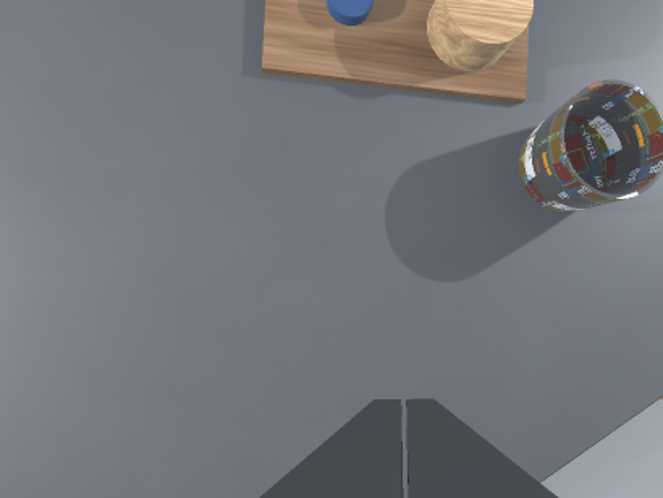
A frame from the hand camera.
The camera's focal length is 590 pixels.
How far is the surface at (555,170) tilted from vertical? 1°
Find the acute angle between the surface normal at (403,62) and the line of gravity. 0°
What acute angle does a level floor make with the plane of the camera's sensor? 8°
